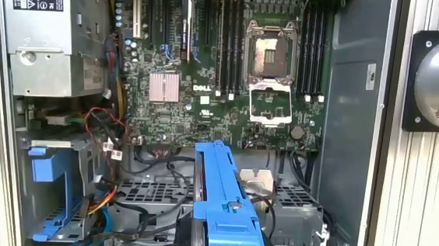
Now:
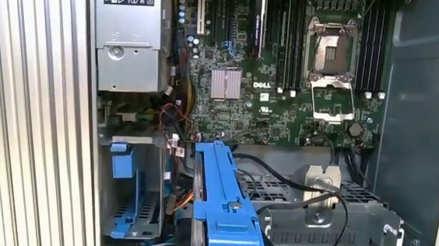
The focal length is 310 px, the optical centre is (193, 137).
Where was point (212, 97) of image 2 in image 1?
[151, 100]
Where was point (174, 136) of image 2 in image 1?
[109, 139]
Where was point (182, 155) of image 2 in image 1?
[119, 158]
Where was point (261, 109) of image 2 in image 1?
[202, 112]
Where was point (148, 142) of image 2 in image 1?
[67, 146]
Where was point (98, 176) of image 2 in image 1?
[15, 180]
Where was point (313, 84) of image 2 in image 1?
[251, 88]
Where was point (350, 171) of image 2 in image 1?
[296, 174]
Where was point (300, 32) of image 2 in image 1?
[238, 35]
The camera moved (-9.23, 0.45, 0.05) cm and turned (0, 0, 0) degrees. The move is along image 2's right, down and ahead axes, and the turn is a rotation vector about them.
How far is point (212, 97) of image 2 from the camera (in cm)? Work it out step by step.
In image 1: (151, 100)
Lens distortion: small
With the camera's turn undone = (151, 100) rotated by (0, 0, 0) degrees = (151, 100)
Shift in x = 151 - 212 = -61 px
Pixels from centre = 151 - 193 = -42 px
Depth = (focal length * move right - pixels from centre * move ahead) / shift = (310 * (-9.23) - (-42) * 0.05) / (-61) = (-2861.3 - (-2.1)) / (-61) = -2859.2 / (-61) = 46.9 cm
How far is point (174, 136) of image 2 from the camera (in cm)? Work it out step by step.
In image 1: (109, 139)
Lens distortion: small
With the camera's turn undone = (109, 139) rotated by (0, 0, 0) degrees = (109, 139)
Shift in x = 109 - 174 = -65 px
Pixels from centre = 109 - 193 = -84 px
Depth = (focal length * move right - pixels from centre * move ahead) / shift = (310 * (-9.23) - (-84) * 0.05) / (-65) = (-2861.3 - (-4.2)) / (-65) = -2857.1 / (-65) = 44.0 cm
